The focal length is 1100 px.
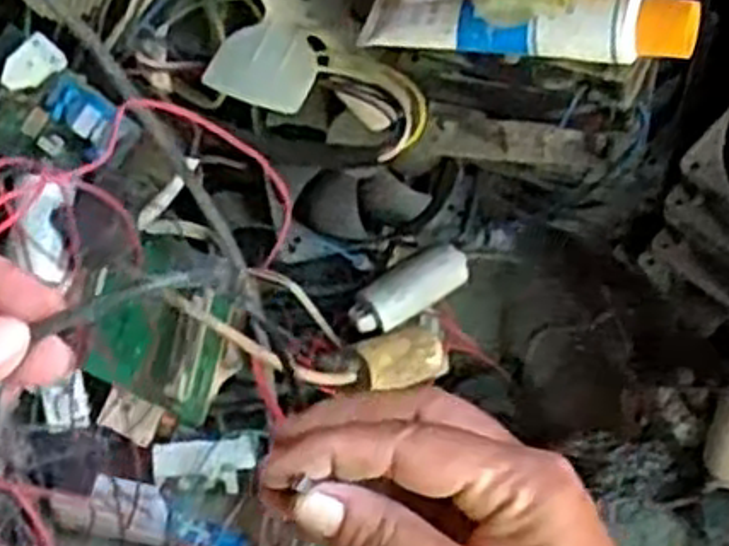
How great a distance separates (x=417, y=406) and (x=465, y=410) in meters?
0.015

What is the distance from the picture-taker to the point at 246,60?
56.5cm

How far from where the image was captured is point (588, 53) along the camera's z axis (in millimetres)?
479

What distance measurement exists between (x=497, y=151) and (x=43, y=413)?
0.282 metres

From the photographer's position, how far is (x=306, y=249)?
2.094ft

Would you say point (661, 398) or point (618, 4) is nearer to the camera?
point (618, 4)

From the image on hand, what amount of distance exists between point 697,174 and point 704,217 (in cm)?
3.4

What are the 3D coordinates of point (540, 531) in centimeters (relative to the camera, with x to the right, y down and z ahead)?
(5.0, 7.4, 31.4)

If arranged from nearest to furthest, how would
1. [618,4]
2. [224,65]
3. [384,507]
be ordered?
[384,507], [618,4], [224,65]

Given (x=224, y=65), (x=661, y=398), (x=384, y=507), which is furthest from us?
(x=661, y=398)

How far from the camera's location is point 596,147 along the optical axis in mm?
566

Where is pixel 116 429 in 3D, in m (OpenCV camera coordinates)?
(-0.137, 0.087, 0.614)

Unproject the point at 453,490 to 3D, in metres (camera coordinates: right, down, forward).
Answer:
(0.026, 0.064, 0.322)

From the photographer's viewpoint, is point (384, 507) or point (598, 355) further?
point (598, 355)

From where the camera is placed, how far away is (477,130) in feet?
1.873

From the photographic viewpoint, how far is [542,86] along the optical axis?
1.686 feet

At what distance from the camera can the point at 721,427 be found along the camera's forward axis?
0.570 metres

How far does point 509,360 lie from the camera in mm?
665

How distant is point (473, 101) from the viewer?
549mm

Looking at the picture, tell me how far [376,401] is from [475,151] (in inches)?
10.60

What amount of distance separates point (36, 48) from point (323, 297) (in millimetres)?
204

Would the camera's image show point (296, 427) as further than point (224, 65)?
No
